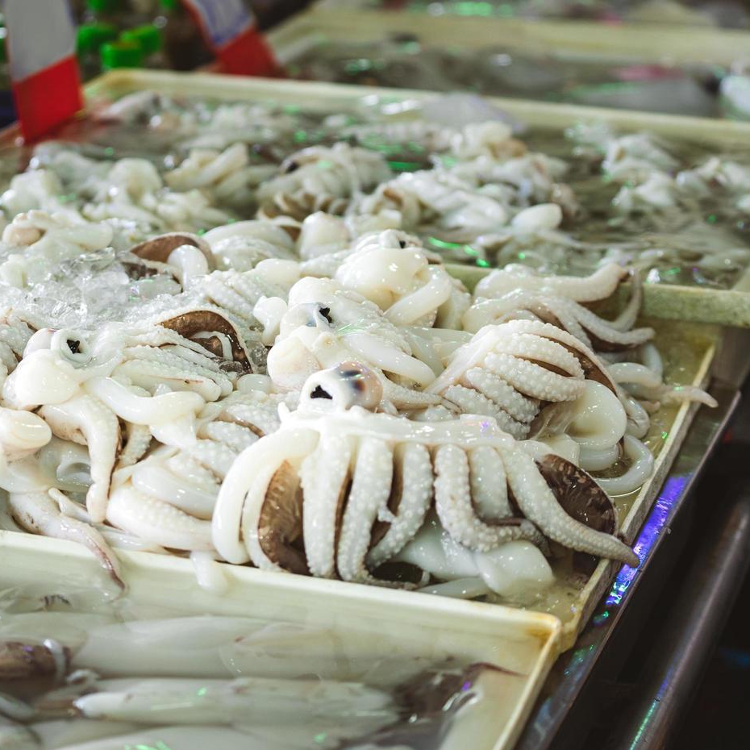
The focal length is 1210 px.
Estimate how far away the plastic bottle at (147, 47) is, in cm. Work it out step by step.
Edges: (119, 39), (163, 39)
Real span ≈ 17.6 cm
Apparent span = 163 - 119 = 44 px
Distance from the camera = focal length × real span / apparent span = 1210 × 17.6 / 44 = 484.0 cm
